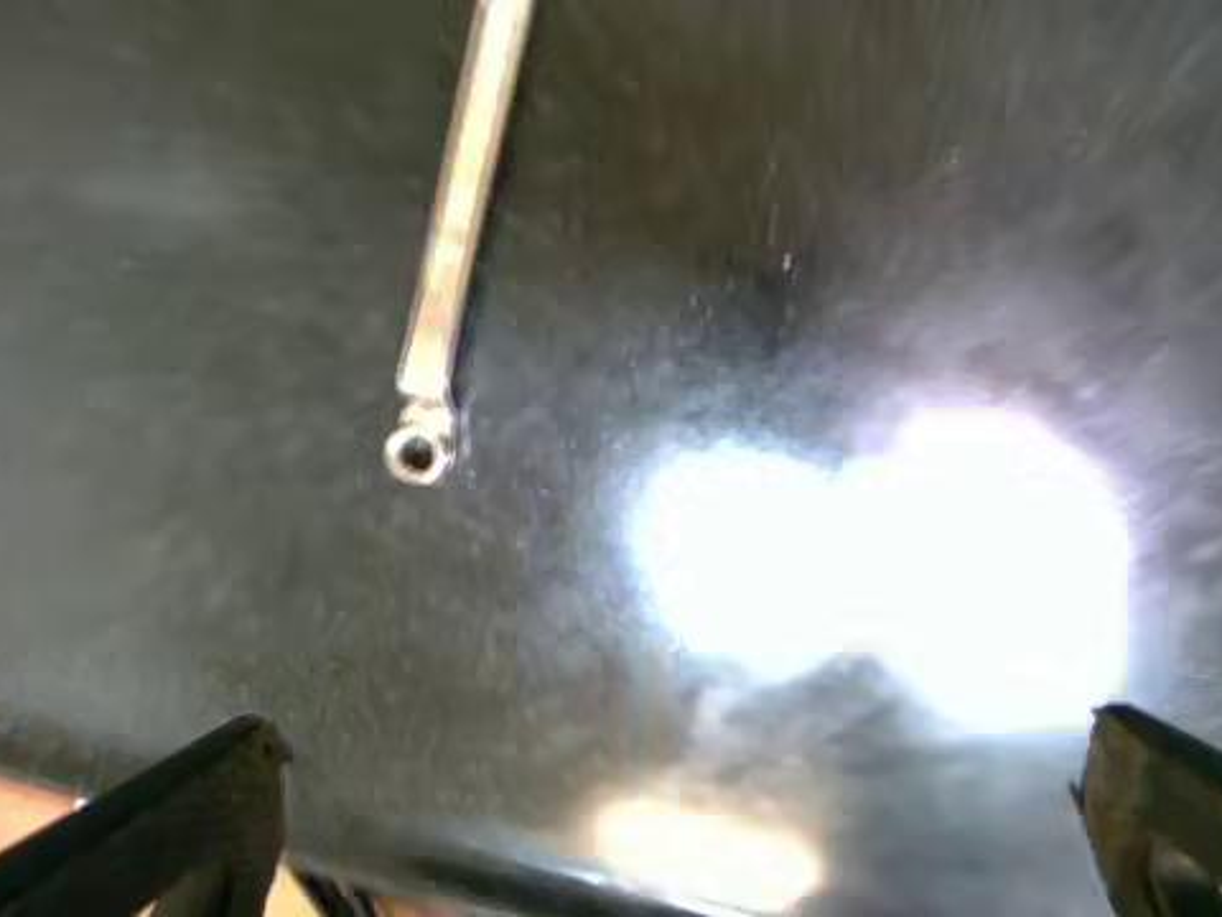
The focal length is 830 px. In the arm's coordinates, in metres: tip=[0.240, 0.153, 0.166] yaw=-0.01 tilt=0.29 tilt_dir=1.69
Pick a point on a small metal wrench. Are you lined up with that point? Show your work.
Small metal wrench: pixel (451, 243)
Going straight down, the gripper lands at: (717, 485)
Offset right in the picture ≈ -0.078 m
Offset up in the picture ≈ 0.071 m
Picture right, in the arm's axes = (cos(yaw), sin(yaw)) = (cos(-0.01), sin(-0.01)) = (1.000, -0.010)
Picture up, in the arm's axes = (-sin(yaw), cos(yaw)) = (0.010, 1.000)
Move = offset right × picture right + offset up × picture up = -0.078 × (1.000, -0.010) + 0.071 × (0.010, 1.000) = (-0.077, 0.072) m
Goal = tip + move = (0.240, 0.153) + (-0.077, 0.072) = (0.163, 0.225) m
Length of the move = √((-0.077)² + 0.072²) = 0.105 m
Lined up (within 0.02 m)? 0.105 ≥ 0.02, so no
